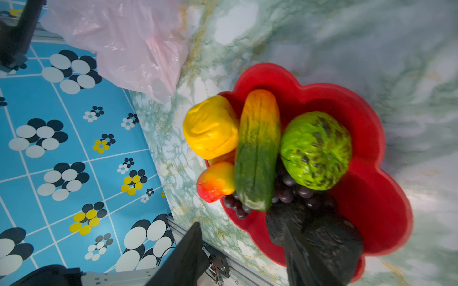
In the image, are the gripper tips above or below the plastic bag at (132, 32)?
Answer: below
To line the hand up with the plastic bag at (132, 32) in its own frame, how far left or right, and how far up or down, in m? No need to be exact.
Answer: left by 0.18, then up by 0.12
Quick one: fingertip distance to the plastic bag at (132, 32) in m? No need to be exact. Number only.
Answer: 0.33
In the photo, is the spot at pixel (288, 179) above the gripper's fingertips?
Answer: yes
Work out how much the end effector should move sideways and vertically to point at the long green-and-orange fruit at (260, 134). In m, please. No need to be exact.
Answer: right by 0.02, then up by 0.02
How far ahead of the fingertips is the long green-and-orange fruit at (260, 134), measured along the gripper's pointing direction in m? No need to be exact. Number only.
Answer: 0.09
